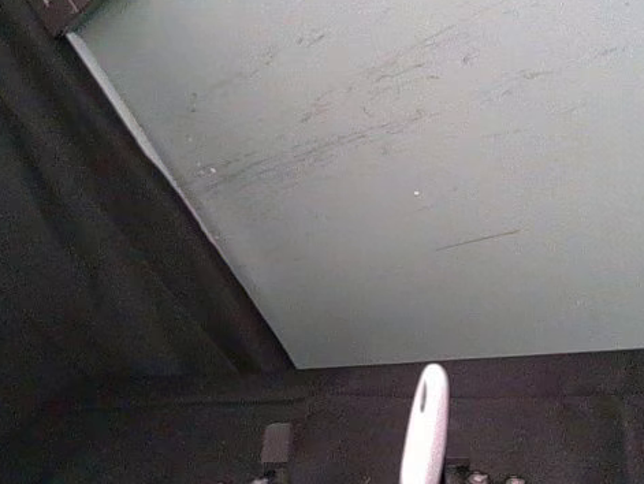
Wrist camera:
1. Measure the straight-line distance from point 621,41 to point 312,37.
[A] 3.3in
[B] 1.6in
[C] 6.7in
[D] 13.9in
D
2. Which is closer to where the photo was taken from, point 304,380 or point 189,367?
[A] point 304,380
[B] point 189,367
A
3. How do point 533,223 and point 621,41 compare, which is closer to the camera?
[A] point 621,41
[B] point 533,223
A
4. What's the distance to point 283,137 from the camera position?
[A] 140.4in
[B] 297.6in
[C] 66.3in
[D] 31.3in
D
